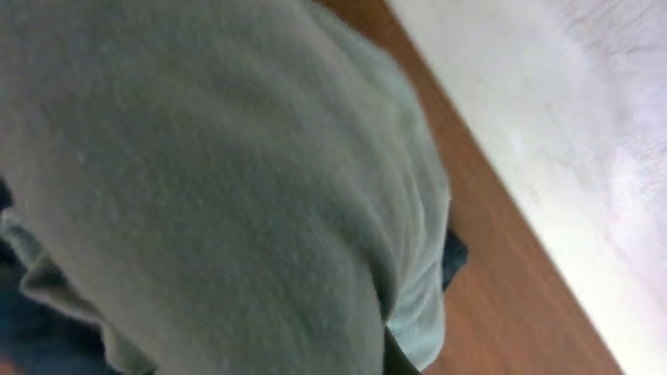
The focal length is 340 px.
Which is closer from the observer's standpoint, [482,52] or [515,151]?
[482,52]

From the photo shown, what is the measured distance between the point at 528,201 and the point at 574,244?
0.05 m

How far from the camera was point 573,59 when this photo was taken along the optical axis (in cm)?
20.2

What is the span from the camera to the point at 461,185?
0.31 meters

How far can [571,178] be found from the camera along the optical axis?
0.26 m

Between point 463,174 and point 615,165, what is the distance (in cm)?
11.0

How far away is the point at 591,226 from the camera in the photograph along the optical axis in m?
0.28

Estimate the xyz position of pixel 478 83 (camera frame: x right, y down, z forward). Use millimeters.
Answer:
(115, -84, 270)

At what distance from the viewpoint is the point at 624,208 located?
9.59 inches

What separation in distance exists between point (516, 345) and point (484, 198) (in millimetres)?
154

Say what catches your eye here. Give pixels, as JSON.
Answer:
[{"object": "grey cloth", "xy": [230, 178]}]

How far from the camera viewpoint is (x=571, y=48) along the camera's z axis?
19.8cm

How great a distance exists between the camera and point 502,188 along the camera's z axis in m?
0.33

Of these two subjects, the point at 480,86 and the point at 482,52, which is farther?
the point at 480,86

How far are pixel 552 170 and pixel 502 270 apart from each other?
11.1cm

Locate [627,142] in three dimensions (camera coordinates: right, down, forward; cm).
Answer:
(18.4, -2.9, 21.0)

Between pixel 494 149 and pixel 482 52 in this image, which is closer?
pixel 482 52

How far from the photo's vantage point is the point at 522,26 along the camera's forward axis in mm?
212
